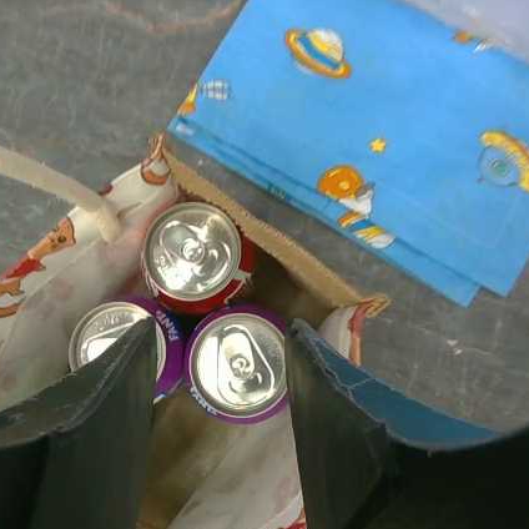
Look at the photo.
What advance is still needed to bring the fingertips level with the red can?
0.093 m.

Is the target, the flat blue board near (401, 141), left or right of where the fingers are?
Right.

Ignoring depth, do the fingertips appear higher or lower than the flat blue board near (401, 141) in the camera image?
Lower.

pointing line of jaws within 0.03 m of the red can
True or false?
False.

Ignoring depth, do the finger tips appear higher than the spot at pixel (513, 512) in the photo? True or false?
True.

